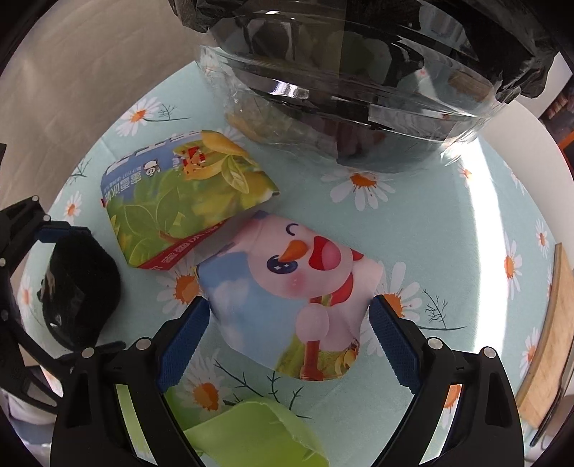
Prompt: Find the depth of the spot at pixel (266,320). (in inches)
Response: 3.6 inches

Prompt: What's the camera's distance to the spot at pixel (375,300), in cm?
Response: 10.5 centimeters

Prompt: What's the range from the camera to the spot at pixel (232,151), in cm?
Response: 12.7 centimeters

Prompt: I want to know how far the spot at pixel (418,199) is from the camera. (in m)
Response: 0.150 meters

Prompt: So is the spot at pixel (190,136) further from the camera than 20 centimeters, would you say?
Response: No

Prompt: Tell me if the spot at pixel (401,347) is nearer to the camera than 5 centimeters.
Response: No

